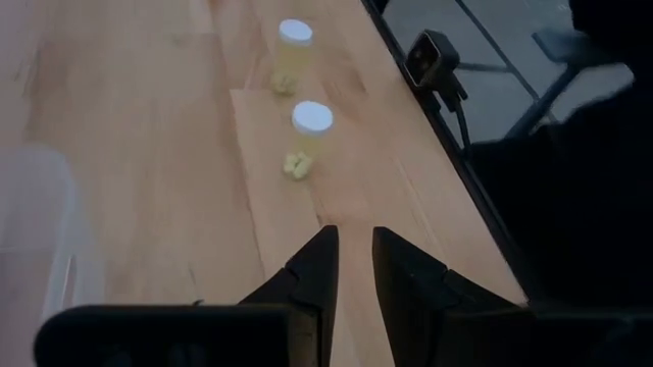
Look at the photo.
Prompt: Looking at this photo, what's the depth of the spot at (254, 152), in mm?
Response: 259 mm.

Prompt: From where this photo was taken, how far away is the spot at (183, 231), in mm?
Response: Approximately 209 mm.

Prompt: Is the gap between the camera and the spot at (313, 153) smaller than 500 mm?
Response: Yes

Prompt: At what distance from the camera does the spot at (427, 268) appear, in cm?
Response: Around 7.4 cm.

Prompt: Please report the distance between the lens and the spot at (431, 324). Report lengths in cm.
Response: 6.1 cm or so.

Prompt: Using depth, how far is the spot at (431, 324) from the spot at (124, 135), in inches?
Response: Somewhere around 9.7 in.

